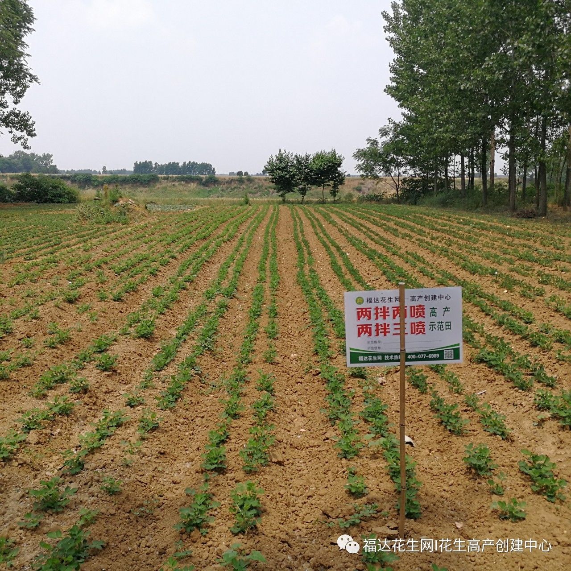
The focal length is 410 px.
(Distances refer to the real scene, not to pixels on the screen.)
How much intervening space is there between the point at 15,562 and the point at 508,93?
2471cm

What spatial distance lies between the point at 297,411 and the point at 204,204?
4157 cm

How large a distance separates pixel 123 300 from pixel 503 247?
12.0m

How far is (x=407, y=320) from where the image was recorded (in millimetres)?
3627

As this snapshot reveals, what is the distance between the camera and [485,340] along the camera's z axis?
24.6ft

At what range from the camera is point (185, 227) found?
22.2 metres

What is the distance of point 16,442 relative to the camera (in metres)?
4.71

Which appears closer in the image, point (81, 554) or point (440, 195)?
point (81, 554)

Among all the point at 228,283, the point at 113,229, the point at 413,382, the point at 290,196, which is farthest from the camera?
the point at 290,196

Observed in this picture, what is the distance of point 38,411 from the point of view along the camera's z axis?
5336mm

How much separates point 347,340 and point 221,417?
107 inches

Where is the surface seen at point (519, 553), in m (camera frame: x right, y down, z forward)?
(1.89, 2.17, 3.29)

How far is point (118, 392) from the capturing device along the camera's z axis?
20.4ft

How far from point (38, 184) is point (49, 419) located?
3917 cm

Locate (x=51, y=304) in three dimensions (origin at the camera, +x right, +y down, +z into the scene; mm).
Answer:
(-5227, 423, 9086)

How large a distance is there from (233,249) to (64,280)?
26.1 feet

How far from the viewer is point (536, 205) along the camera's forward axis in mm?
23656

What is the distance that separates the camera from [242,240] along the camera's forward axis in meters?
19.9

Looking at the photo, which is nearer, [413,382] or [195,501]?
[195,501]

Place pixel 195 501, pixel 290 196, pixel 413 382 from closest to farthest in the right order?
pixel 195 501
pixel 413 382
pixel 290 196

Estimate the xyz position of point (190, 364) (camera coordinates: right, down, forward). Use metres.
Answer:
(-1.65, 1.37, 7.05)

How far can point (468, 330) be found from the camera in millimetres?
7902

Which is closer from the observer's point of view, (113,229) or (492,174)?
(113,229)
